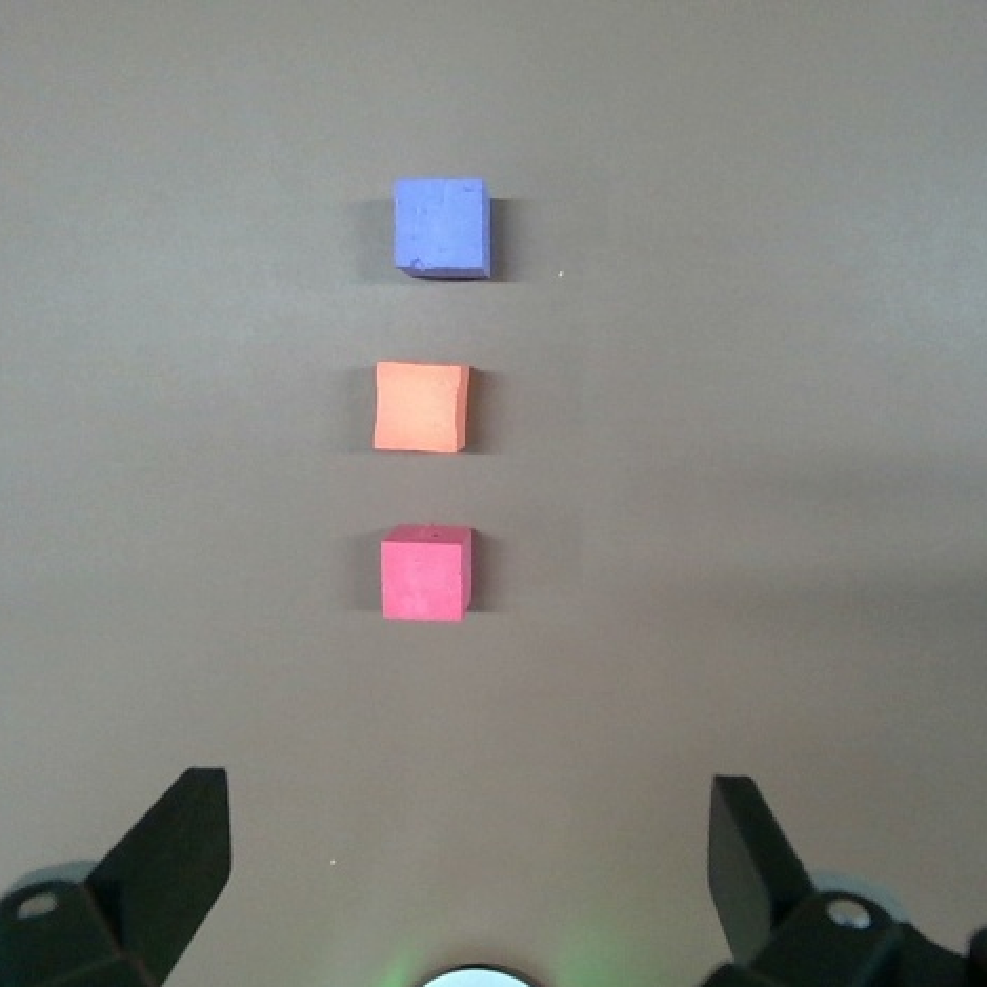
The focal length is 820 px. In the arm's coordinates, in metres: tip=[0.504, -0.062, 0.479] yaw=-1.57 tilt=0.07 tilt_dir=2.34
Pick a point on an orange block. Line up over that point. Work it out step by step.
Orange block: at (419, 398)
Going straight down, the gripper lands at: (542, 506)
Offset right in the picture ≈ -0.083 m
Offset up in the picture ≈ 0.086 m
Picture right, in the arm's axes = (cos(yaw), sin(yaw)) = (cos(-1.57), sin(-1.57)) = (0.001, -1.000)
Picture up, in the arm's axes = (-sin(yaw), cos(yaw)) = (1.000, 0.001)
Move = offset right × picture right + offset up × picture up = -0.083 × (0.001, -1.000) + 0.086 × (1.000, 0.001) = (0.086, 0.083) m
New position = tip + move = (0.504, -0.062) + (0.086, 0.083) = (0.590, 0.021) m
Distance to move = √(0.086² + 0.083²) = 0.120 m
Lined up before moving (within 0.02 m)? 0.120 ≥ 0.02, so no
